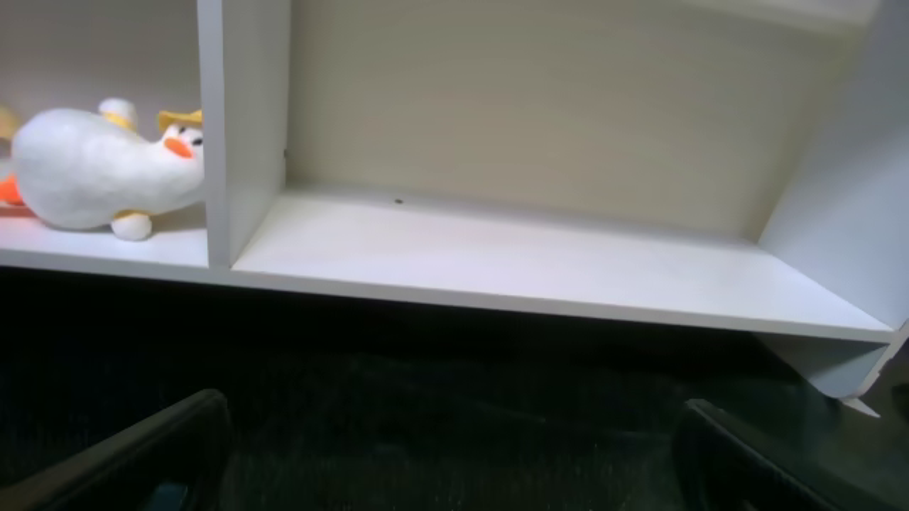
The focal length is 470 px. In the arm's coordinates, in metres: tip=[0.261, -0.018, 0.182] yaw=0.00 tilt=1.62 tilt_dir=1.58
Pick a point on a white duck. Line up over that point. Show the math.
White duck: pixel (100, 178)
Going straight down, the gripper lands: below the picture
Offset right in the picture ≈ -0.224 m
Offset up in the picture ≈ 0.204 m
Picture right, in the arm's axes = (cos(yaw), sin(yaw)) = (cos(0.00), sin(0.00)) = (1.000, 0.000)
Picture up, in the arm's axes = (-sin(yaw), cos(yaw)) = (0.000, 1.000)
Move = offset right × picture right + offset up × picture up = -0.224 × (1.000, 0.000) + 0.204 × (0.000, 1.000) = (-0.224, 0.204) m
New position = tip + move = (0.261, -0.018) + (-0.224, 0.204) = (0.037, 0.186) m
Length of the move = √((-0.224)² + 0.204²) = 0.303 m
Lined up to begin with (within 0.02 m)? 0.303 ≥ 0.02, so no
